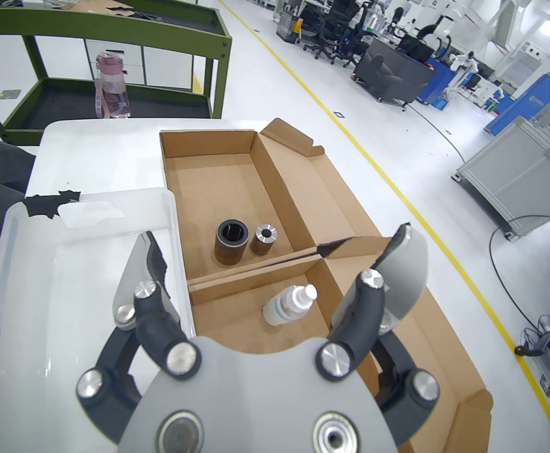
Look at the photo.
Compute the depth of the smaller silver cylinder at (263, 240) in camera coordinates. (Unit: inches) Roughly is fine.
14 in
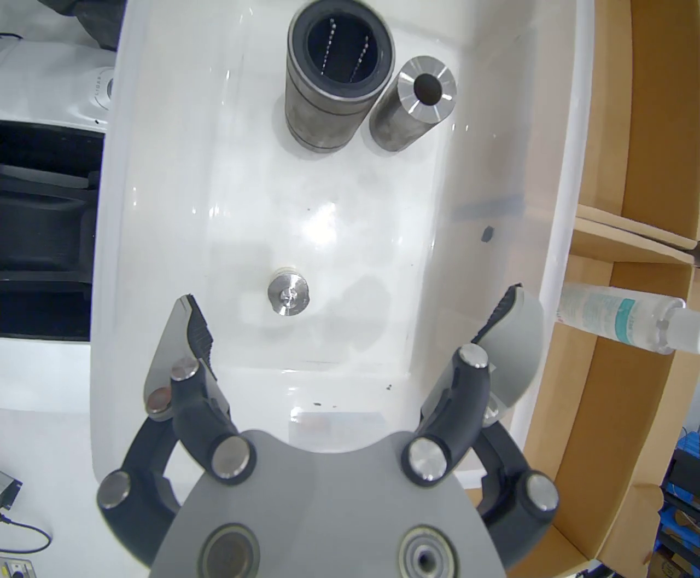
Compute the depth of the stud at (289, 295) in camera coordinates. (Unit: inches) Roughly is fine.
6 in
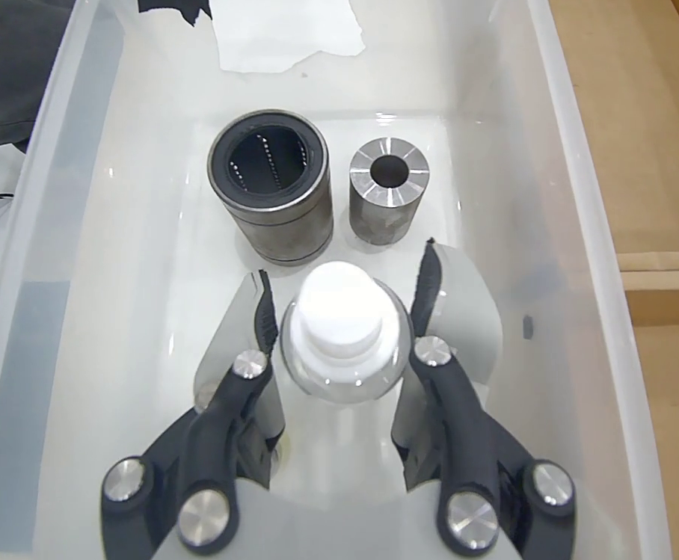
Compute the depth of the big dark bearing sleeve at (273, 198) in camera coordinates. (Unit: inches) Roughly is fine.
6 in
